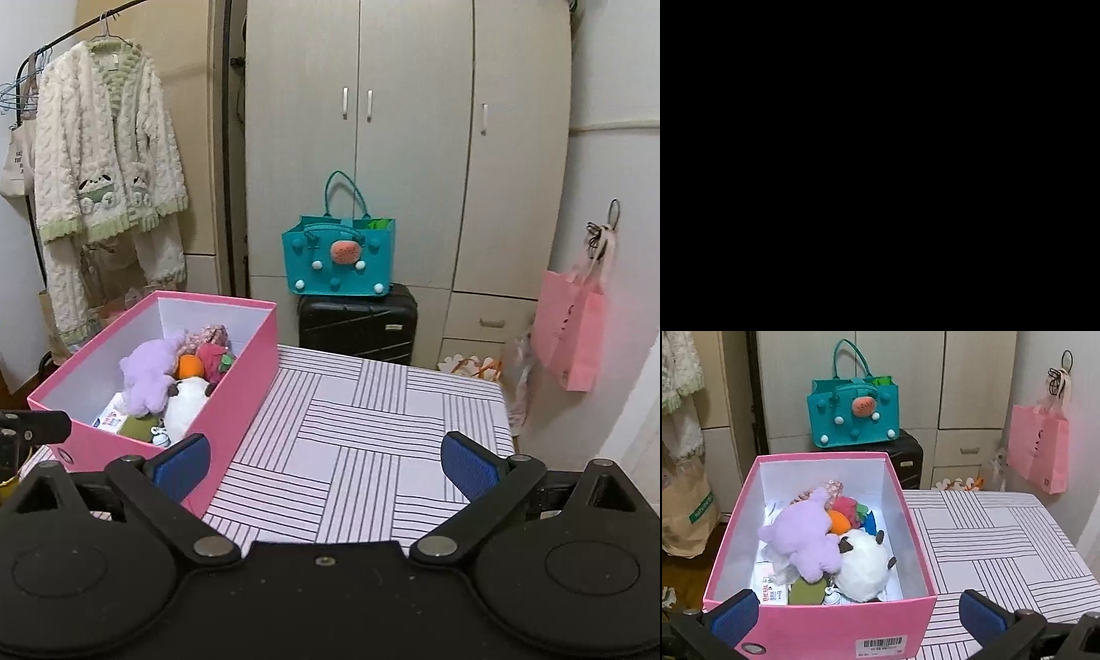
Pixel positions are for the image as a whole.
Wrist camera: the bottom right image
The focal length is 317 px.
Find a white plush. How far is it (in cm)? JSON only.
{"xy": [864, 567], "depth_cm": 35.8}
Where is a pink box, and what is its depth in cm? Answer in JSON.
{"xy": [818, 630], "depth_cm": 26.9}
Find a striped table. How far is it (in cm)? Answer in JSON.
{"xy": [991, 554], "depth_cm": 46.1}
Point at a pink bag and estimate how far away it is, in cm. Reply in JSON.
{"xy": [1040, 452], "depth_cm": 98.8}
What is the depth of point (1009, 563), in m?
0.444
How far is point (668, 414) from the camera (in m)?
1.036
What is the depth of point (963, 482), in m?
1.470
